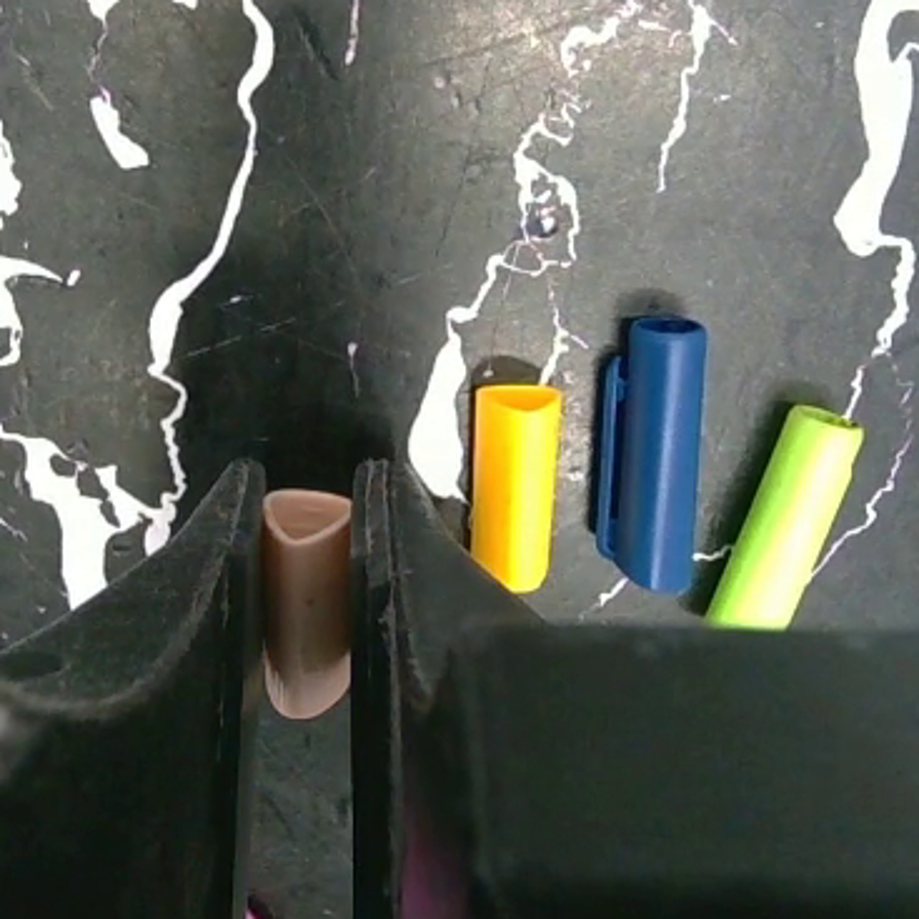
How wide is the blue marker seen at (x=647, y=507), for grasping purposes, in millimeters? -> 14 millimeters wide.
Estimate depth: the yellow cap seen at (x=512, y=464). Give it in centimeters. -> It's 14.6 centimeters away.
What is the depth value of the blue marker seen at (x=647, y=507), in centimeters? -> That's 14.8 centimeters.
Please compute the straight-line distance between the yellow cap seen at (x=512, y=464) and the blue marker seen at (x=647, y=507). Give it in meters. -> The distance is about 0.022 meters.
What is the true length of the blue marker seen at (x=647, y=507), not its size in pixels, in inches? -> Roughly 1.6 inches.
